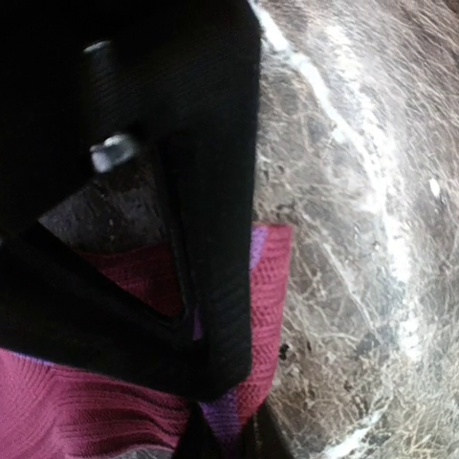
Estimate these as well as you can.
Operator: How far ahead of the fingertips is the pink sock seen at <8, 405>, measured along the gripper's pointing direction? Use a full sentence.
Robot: Depth-wise, along the approach, the pink sock seen at <8, 405> lies in front of the fingers by 0.9 centimeters.
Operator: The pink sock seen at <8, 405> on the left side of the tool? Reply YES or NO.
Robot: YES.
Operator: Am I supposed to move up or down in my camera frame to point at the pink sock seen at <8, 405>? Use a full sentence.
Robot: For the jaws to point directly at the pink sock seen at <8, 405>, the camera frame direction is down.
